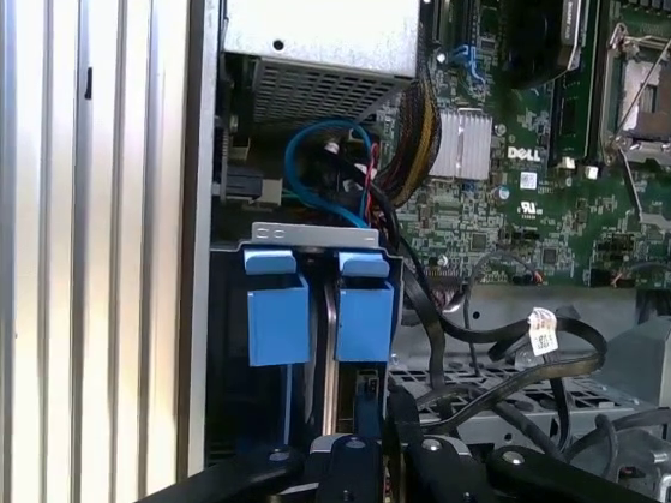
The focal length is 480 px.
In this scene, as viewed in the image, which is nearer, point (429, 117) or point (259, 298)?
point (259, 298)

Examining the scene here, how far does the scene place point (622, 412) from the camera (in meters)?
0.262

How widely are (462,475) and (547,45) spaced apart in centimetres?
25.3

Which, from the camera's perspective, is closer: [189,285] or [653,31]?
[189,285]

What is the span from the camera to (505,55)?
31.8 centimetres

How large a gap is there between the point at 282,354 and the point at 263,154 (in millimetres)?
112

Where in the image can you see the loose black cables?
(499, 334)

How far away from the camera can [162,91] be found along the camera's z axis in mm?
301

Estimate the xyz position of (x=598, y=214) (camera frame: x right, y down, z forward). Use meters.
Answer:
(0.195, -0.028, 0.347)

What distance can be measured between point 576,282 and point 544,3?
7.53 inches

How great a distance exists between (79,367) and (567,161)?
34.4 cm

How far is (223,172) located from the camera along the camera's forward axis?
0.168 metres

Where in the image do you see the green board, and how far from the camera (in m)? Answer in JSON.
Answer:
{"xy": [499, 201], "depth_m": 0.326}

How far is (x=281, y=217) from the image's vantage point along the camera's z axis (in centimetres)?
22.4

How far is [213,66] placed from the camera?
14.0 cm

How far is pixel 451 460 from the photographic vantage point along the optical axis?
102 mm

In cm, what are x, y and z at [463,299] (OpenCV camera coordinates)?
(9.2, 3.4, 33.7)

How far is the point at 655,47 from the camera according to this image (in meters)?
0.346
